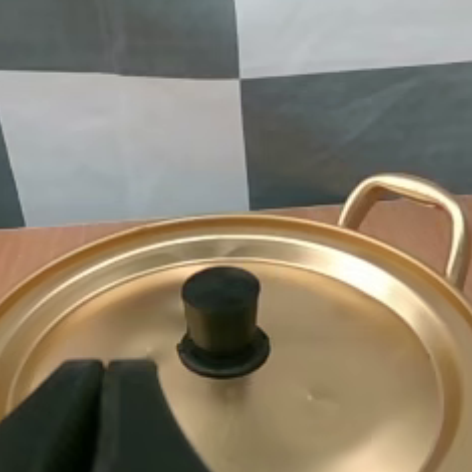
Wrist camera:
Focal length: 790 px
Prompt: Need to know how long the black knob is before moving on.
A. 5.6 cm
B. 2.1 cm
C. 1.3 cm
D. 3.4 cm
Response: D.

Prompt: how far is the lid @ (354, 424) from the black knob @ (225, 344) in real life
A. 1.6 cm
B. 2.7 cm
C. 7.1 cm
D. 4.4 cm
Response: D.

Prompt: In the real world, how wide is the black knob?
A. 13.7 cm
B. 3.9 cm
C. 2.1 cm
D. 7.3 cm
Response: C.

